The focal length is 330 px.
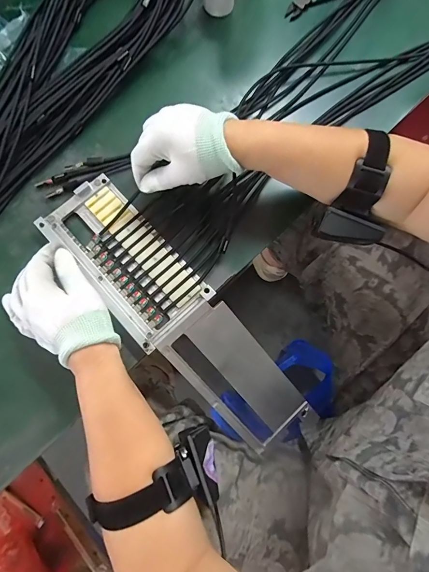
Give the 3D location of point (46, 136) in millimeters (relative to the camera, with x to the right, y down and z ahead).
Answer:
(-207, -184, 407)

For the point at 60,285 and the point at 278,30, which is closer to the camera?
the point at 60,285

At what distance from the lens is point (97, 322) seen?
12.12 inches

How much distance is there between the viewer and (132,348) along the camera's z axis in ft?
1.205

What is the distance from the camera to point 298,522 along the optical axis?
1.310 feet

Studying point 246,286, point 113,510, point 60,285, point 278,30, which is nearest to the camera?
point 113,510

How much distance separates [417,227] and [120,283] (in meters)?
0.324

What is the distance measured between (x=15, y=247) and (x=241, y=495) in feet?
1.279

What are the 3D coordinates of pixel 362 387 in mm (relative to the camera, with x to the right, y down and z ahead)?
(207, 141, 461)

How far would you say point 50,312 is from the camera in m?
0.309

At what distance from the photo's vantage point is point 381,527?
21.2 cm

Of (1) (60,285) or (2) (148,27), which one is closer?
(1) (60,285)

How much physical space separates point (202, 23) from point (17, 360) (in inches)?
19.50

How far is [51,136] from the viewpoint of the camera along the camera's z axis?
0.409 metres

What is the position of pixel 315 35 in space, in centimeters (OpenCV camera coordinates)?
(13.3, -33.0, 43.6)

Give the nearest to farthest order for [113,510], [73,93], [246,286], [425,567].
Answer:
[425,567] → [113,510] → [73,93] → [246,286]

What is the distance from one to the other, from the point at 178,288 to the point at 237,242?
9.1 cm

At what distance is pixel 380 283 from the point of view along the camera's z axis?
38.5 centimetres

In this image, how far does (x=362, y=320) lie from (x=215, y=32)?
1.427 ft

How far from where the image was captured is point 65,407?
0.355 metres

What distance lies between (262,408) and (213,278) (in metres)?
0.167

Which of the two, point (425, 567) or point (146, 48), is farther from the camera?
point (146, 48)

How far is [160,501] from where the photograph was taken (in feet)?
0.917
